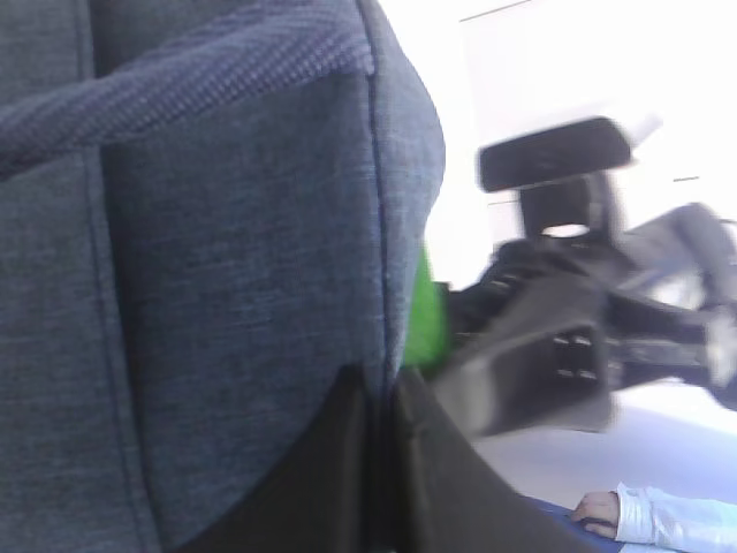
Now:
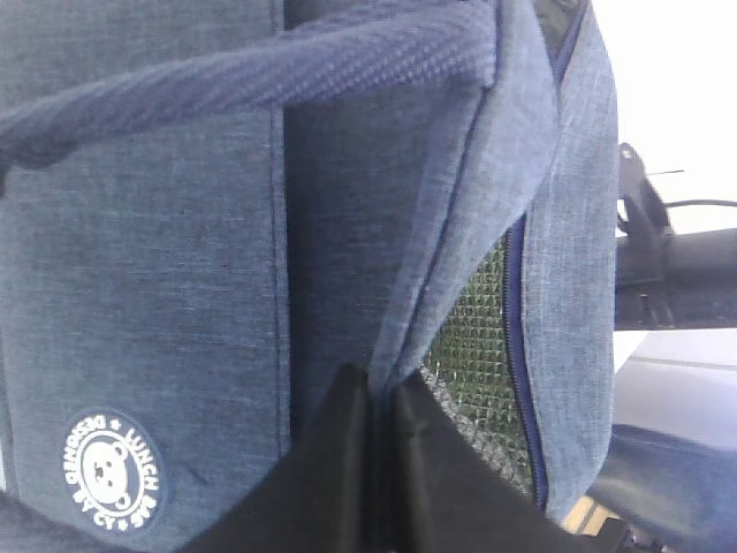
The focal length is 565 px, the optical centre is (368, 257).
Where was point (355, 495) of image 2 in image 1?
on the gripper
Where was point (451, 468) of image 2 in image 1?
on the gripper
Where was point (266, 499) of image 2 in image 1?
on the gripper
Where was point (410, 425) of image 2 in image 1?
on the gripper
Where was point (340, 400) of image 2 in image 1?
on the gripper
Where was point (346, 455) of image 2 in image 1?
on the gripper
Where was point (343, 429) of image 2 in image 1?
on the gripper
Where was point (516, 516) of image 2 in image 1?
on the gripper
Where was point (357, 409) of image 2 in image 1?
on the gripper
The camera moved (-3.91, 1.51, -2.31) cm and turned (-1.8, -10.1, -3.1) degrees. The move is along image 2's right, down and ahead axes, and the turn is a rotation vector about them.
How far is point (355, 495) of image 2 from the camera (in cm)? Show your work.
Match in image 1: it moves with the camera, so can't triangulate
Depth ≈ 7.6 cm
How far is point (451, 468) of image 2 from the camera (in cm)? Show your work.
Match in image 1: it moves with the camera, so can't triangulate
Depth ≈ 8.0 cm
